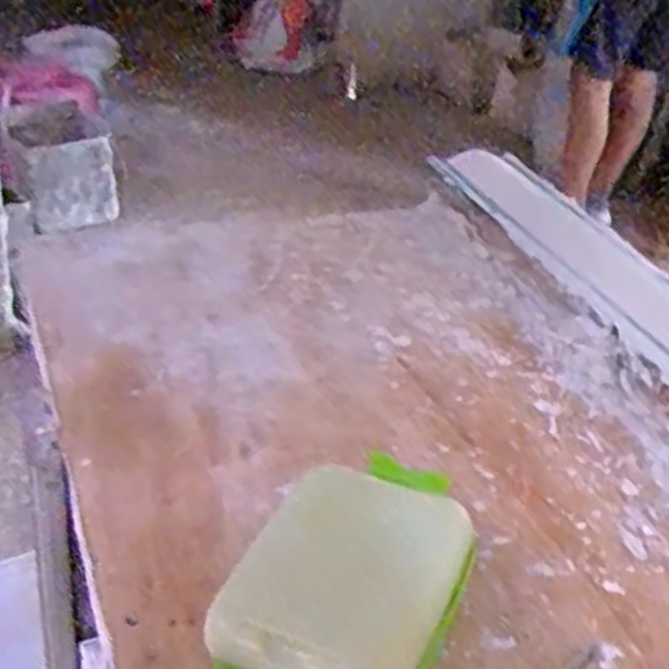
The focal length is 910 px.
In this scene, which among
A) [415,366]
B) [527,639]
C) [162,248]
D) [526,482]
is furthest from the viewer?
[162,248]

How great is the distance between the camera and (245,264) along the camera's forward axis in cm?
87.9

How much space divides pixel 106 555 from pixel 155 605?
6.0 centimetres

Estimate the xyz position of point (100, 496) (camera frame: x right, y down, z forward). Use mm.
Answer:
(-160, 111, 624)

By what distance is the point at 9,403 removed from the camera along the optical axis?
6.654 feet

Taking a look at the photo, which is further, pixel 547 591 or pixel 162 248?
pixel 162 248

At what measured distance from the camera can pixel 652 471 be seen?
2.306 ft

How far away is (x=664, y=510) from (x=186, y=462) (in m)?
0.352

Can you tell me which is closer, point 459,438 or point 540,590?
point 540,590

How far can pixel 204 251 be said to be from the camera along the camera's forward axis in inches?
34.62

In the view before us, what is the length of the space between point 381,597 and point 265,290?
41.0 centimetres

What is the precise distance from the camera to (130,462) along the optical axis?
645mm

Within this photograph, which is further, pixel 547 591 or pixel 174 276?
pixel 174 276

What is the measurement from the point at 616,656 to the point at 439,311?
1.207ft

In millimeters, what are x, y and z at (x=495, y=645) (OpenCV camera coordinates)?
(97, 186, 538)

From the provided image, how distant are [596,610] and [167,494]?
29.3 centimetres

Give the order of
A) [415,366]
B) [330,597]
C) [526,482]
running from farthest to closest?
[415,366] → [526,482] → [330,597]

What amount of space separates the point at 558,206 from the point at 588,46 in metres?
1.876

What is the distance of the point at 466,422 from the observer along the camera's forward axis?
71.9 centimetres

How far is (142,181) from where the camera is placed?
2751 mm

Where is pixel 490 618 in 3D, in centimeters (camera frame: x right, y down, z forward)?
(9.6, 17.4, 55.2)

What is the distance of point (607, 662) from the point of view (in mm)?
540

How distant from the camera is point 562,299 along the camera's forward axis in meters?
0.876
